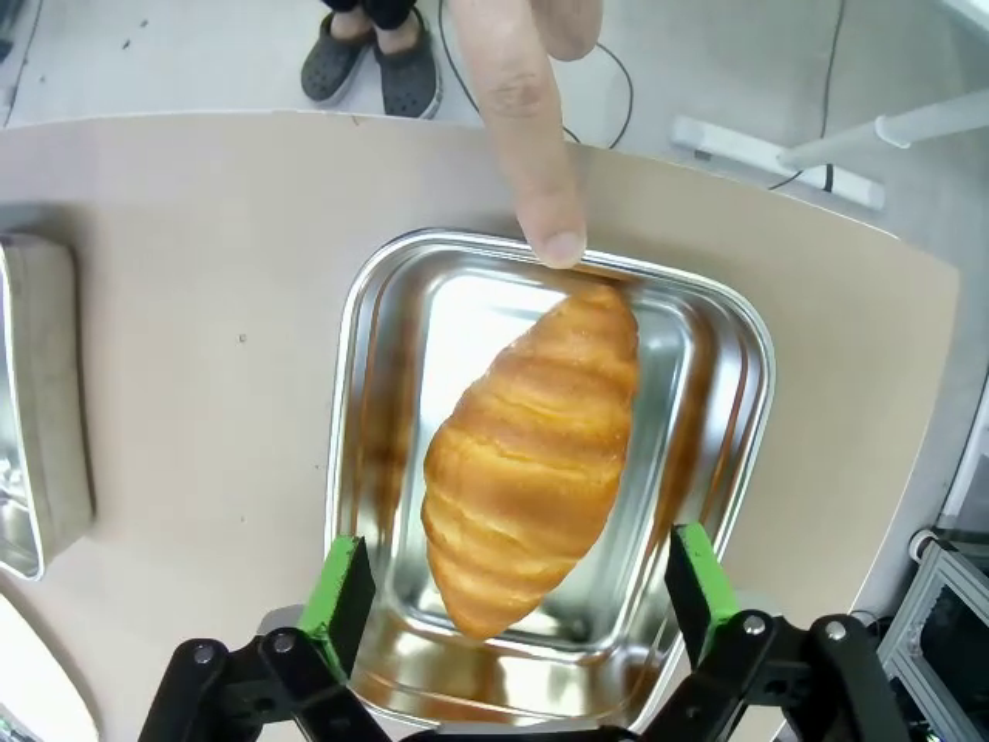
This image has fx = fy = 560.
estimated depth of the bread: 16.0 cm.
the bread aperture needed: 5.9 cm.
